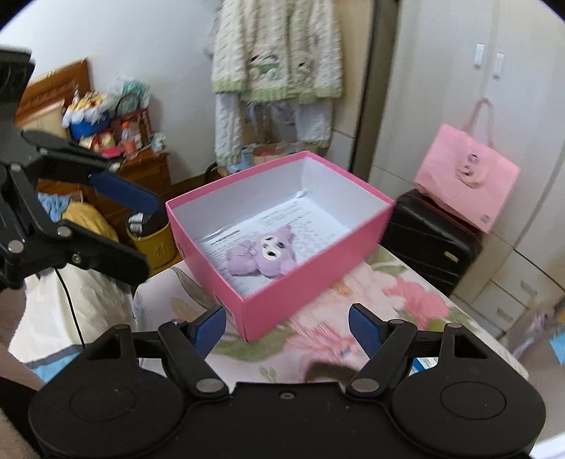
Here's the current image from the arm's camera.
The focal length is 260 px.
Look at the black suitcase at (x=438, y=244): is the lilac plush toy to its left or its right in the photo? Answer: left
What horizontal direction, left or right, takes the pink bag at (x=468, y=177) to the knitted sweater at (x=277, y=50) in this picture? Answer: left
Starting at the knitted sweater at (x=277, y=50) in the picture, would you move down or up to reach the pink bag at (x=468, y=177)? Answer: down
